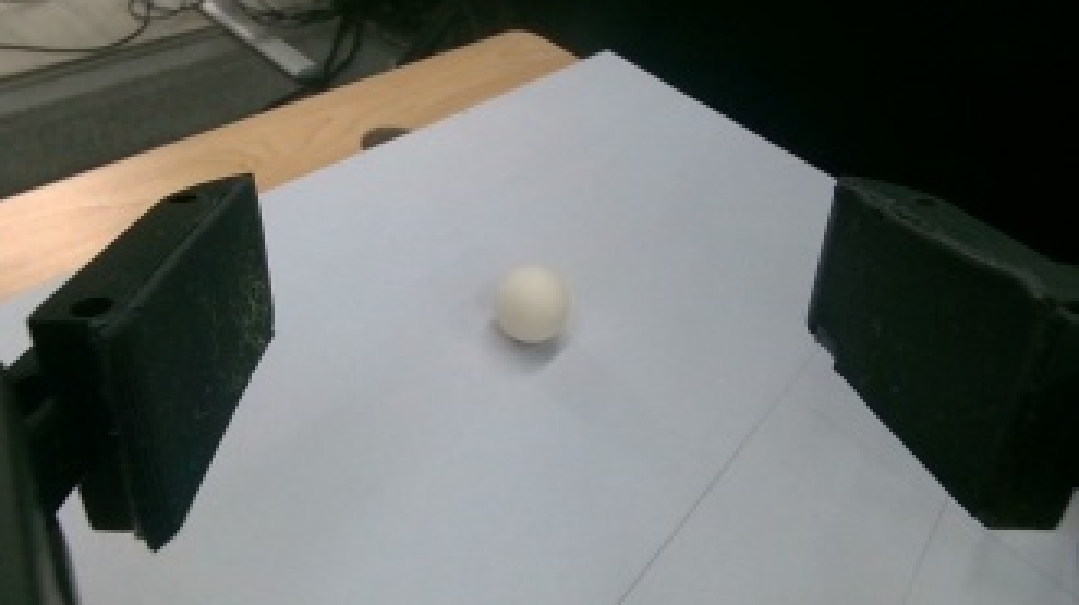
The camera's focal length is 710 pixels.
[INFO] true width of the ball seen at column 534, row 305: 37 millimetres
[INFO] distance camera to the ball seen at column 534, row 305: 360 millimetres
